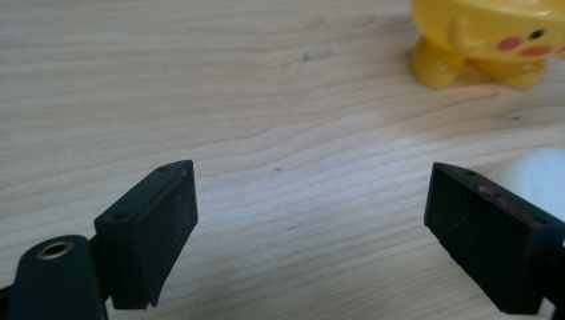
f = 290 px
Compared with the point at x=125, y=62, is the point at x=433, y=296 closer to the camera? Yes.
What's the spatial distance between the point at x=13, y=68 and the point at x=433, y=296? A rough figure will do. My estimate is 244 millimetres.
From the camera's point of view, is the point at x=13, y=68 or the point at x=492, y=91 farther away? That's the point at x=492, y=91.
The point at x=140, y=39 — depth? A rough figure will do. Around 185 millimetres.
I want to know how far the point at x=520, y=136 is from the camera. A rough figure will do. Roughly 173 millimetres.
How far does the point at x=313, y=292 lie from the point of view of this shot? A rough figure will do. 117 millimetres from the camera.
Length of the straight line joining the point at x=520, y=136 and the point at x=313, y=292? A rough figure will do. Around 157 millimetres, point to point.
